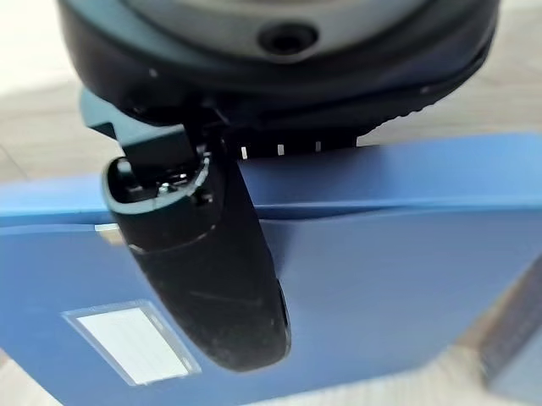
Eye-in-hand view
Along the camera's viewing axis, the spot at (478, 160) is 3.7 inches out.
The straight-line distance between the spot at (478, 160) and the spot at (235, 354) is 4.5 inches.
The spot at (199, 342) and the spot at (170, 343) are 2.2 inches apart.
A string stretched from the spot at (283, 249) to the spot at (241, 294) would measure 1.0 inches.
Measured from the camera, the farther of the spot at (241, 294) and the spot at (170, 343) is the spot at (170, 343).
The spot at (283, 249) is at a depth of 3.6 inches.
